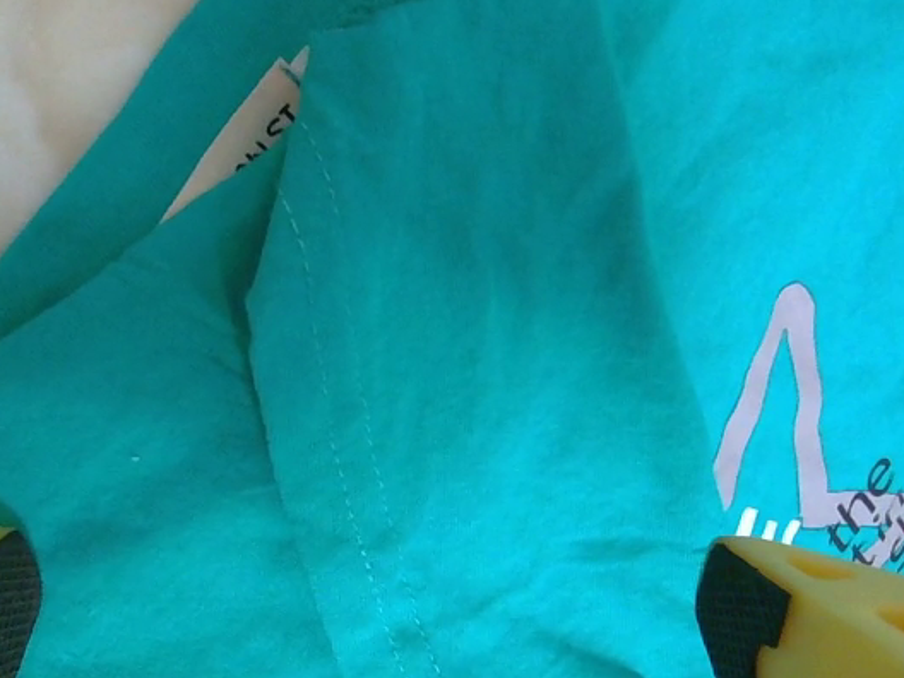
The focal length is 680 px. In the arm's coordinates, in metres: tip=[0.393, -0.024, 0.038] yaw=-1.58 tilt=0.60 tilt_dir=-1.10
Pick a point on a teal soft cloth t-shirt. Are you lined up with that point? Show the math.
Teal soft cloth t-shirt: pixel (389, 439)
Where the gripper would land if it went straight down: (291, 502)
Error right in the image ≈ 0.018 m
Error up in the image ≈ 0.009 m
Image right, in the arm's axes = (cos(yaw), sin(yaw)) = (cos(-1.58), sin(-1.58)) = (-0.009, -1.000)
Image up, in the arm's axes = (-sin(yaw), cos(yaw)) = (1.000, -0.009)
Move = error right × image right + error up × image up = 0.018 × (-0.009, -1.000) + 0.009 × (1.000, -0.009) = (0.009, -0.018) m
Goal = tip + move = (0.393, -0.024) + (0.009, -0.018) = (0.402, -0.042) m
Distance to move = √(0.009² + (-0.018)²) = 0.02012 m
Lined up (within 0.02 m)? 0.02012 ≥ 0.02, so no
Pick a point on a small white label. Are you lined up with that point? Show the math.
Small white label: pixel (262, 117)
Where the gripper would land if it went straight down: (291, 502)
Error right in the image ≈ -0.004 m
Error up in the image ≈ 0.062 m
Image right, in the arm's axes = (cos(yaw), sin(yaw)) = (cos(-1.58), sin(-1.58)) = (-0.009, -1.000)
Image up, in the arm's axes = (-sin(yaw), cos(yaw)) = (1.000, -0.009)
Move = error right × image right + error up × image up = -0.004 × (-0.009, -1.000) + 0.062 × (1.000, -0.009) = (0.062, 0.003) m
Goal = tip + move = (0.393, -0.024) + (0.062, 0.003) = (0.455, -0.021) m
Distance to move = √(0.062² + 0.003²) = 0.062 m
Lined up (within 0.02 m)? 0.062 ≥ 0.02, so no
